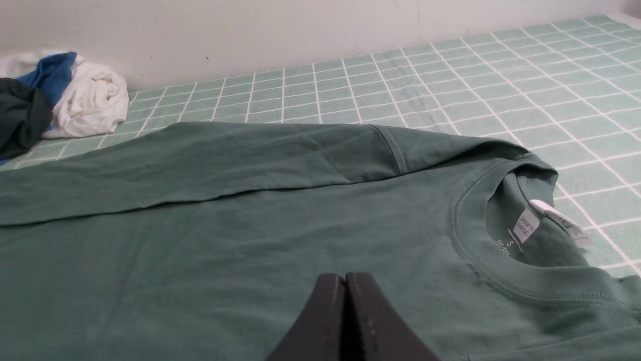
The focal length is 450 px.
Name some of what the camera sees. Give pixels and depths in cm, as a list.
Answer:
- collar [506, 221]: 35.4 cm

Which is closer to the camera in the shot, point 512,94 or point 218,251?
point 218,251

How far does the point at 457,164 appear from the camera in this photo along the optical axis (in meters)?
0.425

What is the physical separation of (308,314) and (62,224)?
421mm

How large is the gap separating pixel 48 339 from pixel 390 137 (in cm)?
32.1

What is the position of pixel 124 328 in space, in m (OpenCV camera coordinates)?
(-0.143, 0.097, 0.317)

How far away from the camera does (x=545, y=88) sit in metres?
0.536

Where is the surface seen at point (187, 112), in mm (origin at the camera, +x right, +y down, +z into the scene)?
(-200, -107, 636)

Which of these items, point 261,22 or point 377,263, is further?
point 261,22

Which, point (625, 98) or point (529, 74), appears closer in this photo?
point (625, 98)

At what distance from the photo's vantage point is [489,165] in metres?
0.418

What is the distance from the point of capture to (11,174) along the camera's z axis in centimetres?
54.0

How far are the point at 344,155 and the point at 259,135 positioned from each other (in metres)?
0.106

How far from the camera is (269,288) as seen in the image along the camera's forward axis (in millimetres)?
330

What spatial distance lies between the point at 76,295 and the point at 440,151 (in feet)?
1.075

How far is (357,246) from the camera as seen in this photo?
0.353m

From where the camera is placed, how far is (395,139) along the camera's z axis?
43.6 cm

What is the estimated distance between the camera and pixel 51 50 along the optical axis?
2.324 feet
